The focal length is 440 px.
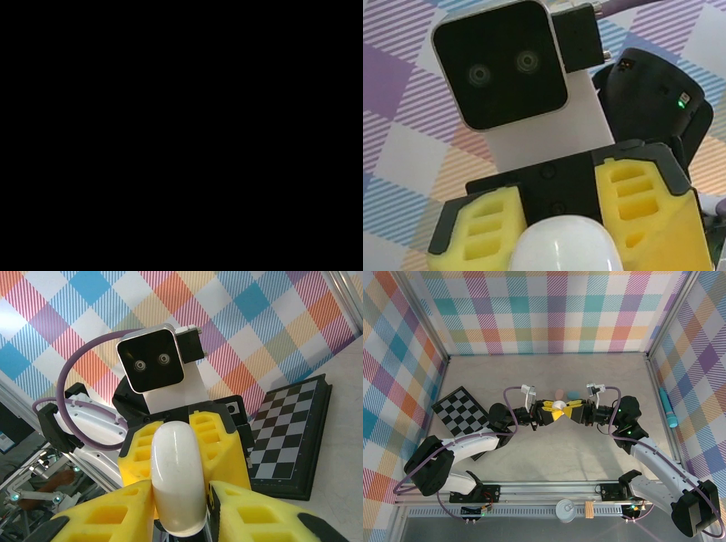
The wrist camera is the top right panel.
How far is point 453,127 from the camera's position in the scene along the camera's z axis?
0.666m

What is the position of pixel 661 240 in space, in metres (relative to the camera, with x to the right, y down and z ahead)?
(0.027, 0.024, 0.097)

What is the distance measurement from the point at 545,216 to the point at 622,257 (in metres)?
0.076

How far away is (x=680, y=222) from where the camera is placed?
0.103 m

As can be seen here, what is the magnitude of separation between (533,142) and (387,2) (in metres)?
0.551

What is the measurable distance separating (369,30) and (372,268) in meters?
0.356

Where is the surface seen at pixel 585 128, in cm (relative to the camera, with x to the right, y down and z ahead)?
(1.7, -0.2, 17.7)

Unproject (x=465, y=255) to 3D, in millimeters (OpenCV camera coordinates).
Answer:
(-21, 32, 117)

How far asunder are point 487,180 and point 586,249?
0.104m

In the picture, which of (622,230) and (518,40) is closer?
(622,230)

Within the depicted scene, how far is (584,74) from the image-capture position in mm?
168

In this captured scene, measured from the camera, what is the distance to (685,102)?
0.244 meters

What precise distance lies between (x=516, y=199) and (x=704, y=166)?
604mm

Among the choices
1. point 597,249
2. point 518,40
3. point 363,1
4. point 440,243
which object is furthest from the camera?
point 363,1

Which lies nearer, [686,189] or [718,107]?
[686,189]

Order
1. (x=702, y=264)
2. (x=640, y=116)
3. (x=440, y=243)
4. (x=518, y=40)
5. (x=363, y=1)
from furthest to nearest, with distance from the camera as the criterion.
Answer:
(x=363, y=1), (x=640, y=116), (x=518, y=40), (x=440, y=243), (x=702, y=264)

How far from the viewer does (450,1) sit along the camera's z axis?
2.135 ft

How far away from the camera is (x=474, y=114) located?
0.555 feet

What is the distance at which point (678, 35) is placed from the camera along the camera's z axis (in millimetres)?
664

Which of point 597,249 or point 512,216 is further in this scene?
point 512,216

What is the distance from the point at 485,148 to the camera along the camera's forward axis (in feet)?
2.199

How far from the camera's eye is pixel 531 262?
69 millimetres

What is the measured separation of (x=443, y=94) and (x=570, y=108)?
1.697 ft
